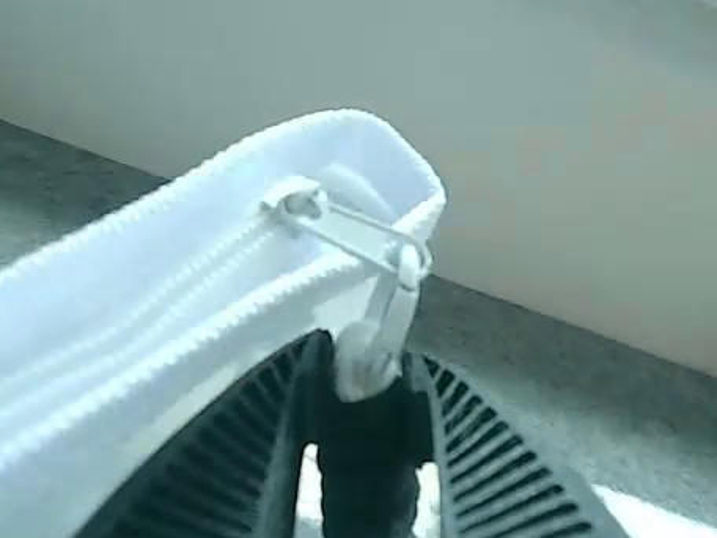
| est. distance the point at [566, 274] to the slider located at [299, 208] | 15.4 in |
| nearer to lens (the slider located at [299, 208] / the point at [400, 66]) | the slider located at [299, 208] |
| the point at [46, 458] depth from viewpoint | 4.6 in |
